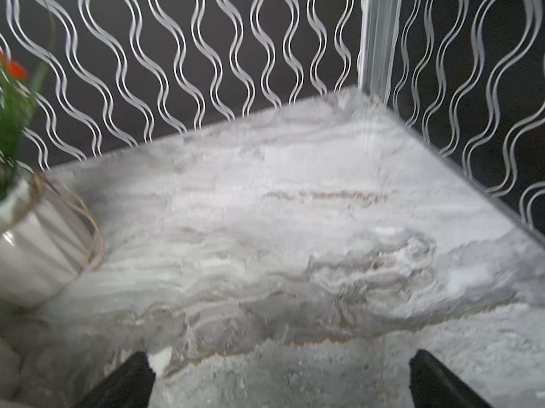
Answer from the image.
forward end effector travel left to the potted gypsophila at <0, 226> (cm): 10
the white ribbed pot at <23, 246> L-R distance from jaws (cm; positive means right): -20
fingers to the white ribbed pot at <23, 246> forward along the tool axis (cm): 11
